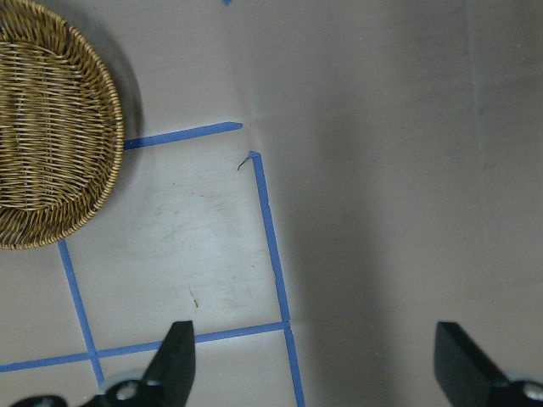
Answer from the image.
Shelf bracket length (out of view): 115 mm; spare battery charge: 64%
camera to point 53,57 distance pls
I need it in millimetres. Along the camera's viewing axis, point 53,57 is 407 mm out.
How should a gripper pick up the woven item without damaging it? Grip its rim gently
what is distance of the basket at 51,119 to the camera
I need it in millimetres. As far as I can tell, the basket at 51,119 is 419 mm from the camera.
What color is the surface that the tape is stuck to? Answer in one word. Grey
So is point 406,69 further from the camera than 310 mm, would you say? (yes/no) Yes
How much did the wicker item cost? The photo can't tell
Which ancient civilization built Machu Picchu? The Inca
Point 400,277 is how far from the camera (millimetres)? The camera is separated from point 400,277 by 450 mm.
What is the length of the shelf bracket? 115 mm
